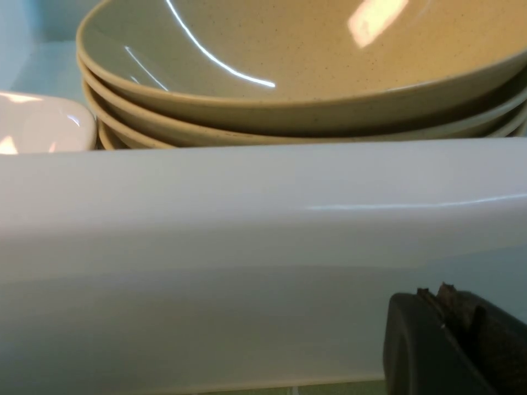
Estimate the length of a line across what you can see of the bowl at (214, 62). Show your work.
Real size: about 16.6 cm
Edges: (89, 68), (521, 68)
Size in the image = 521 - 89 = 432 px
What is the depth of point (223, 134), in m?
0.174
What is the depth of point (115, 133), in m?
0.217
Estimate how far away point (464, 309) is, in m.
0.104
